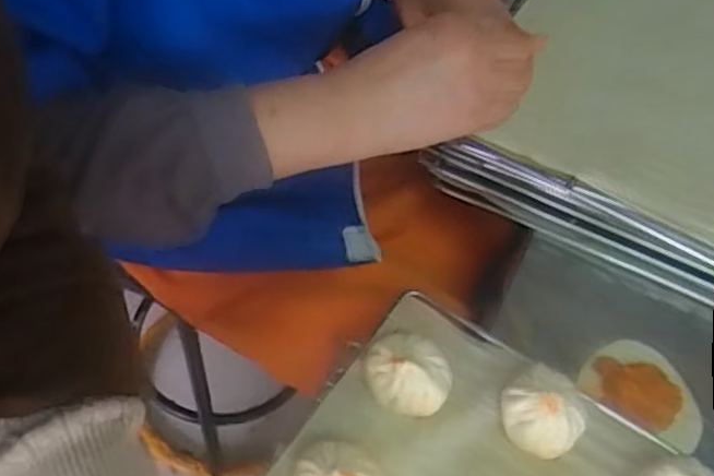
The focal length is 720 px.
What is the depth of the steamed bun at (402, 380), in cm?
46.3
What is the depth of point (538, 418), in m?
0.428
